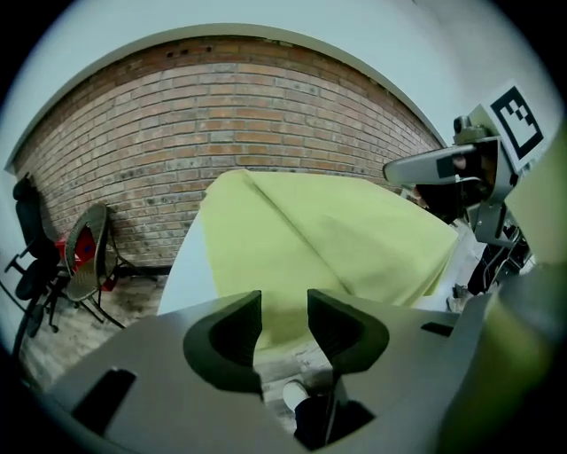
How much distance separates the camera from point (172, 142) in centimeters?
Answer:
46.2 centimetres.
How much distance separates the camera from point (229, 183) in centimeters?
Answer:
34.4 centimetres.
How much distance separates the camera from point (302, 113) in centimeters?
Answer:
57.3 centimetres.
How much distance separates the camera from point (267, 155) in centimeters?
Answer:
64.9 centimetres.
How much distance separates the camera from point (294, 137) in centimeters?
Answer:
63.4 centimetres.
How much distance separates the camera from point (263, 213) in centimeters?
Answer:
21.9 centimetres.
